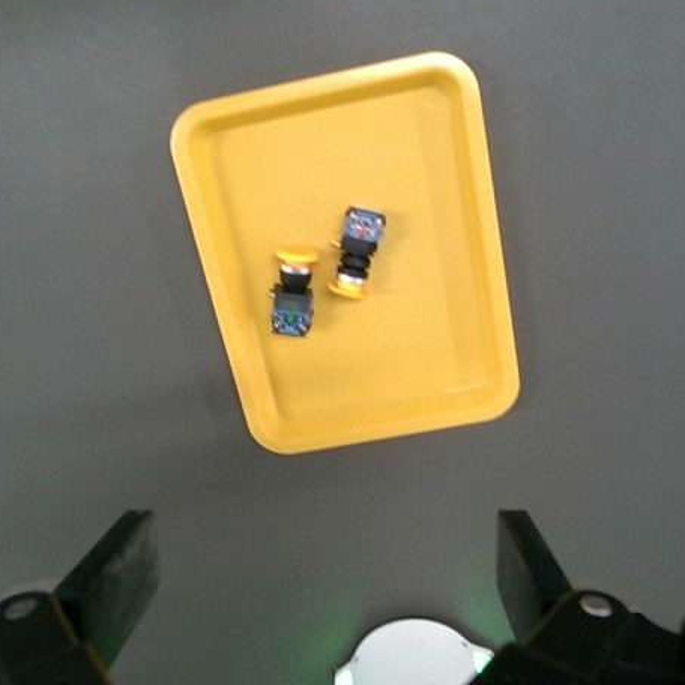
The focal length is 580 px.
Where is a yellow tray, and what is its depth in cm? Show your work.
Position in the image: (385, 137)
Edge pixels: (316, 76), (391, 435)
Apparent size = √((391 − 316)² + (435 − 76)²) = 367 px
Actual size ≈ 33.2 cm
Distance from the camera = focal length × actual size / apparent size = 580 × 33.2 / 367 = 52.5 cm
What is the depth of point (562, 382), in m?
0.57
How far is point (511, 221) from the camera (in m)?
0.53
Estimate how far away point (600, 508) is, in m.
0.61
